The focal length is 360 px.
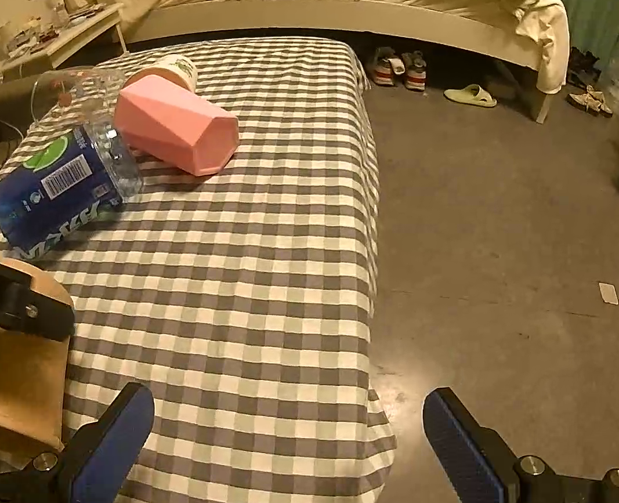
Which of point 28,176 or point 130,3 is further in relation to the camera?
point 130,3

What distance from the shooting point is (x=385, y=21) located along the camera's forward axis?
1119 millimetres

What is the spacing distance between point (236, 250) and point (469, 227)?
2.827ft

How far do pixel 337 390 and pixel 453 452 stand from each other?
93 mm

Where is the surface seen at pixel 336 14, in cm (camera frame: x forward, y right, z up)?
(112.1, 11.3, 89.0)

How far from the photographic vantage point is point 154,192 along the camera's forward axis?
256 mm

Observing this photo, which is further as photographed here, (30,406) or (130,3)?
(130,3)

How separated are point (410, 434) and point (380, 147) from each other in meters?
0.860

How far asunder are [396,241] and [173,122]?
743mm

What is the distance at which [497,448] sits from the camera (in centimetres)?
7.1

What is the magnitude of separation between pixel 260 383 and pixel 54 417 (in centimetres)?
11.2

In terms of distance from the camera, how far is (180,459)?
0.480ft

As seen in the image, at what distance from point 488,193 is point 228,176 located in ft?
3.217

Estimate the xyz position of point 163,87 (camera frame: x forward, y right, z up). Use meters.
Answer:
(0.246, -0.112, 0.133)

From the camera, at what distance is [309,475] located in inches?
5.70

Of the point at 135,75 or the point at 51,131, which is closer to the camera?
the point at 135,75

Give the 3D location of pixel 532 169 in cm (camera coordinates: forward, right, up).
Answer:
(110.8, 81.9, 32.1)

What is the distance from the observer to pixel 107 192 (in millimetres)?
218

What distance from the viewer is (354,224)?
0.237 metres

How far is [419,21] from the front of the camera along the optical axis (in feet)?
3.588

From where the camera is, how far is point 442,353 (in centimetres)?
71.9

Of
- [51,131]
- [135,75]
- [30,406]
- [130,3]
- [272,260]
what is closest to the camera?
[30,406]

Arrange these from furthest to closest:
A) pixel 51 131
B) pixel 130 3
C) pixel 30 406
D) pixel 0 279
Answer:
pixel 130 3, pixel 51 131, pixel 30 406, pixel 0 279
